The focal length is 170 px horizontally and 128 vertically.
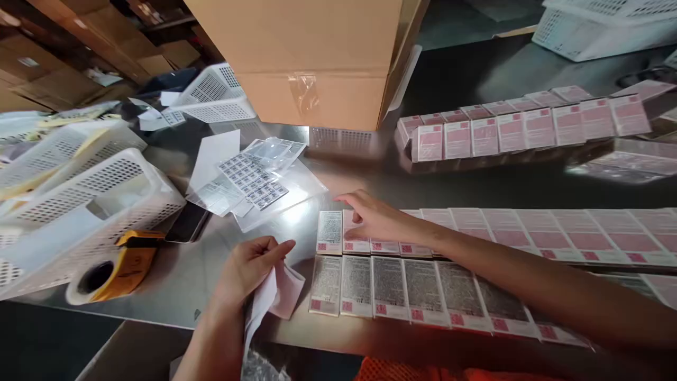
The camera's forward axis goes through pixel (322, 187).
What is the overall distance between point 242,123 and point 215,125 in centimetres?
13.3

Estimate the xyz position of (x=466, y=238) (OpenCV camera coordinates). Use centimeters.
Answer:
(17.3, 8.1, 20.0)

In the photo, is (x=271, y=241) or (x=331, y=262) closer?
(x=271, y=241)

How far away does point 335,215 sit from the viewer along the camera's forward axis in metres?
0.33

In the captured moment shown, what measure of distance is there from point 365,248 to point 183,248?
0.52 m

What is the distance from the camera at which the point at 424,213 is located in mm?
301

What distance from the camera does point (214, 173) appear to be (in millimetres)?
517

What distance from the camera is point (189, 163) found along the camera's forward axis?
755 millimetres

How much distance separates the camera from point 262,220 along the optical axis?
1.308 feet

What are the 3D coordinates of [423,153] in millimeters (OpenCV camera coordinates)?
(221, -98, 364)

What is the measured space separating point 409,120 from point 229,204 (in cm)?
54.7

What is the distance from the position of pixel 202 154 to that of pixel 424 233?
71.1 cm

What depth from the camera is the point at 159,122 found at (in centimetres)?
74.8

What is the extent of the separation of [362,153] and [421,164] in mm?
200

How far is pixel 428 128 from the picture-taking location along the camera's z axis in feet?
1.16

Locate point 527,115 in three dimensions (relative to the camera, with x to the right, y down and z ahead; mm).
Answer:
(410, -189, 332)

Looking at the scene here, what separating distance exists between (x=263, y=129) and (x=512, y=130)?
0.74 m

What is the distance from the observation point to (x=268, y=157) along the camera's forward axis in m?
0.51

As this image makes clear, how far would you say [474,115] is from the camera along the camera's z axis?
400 mm
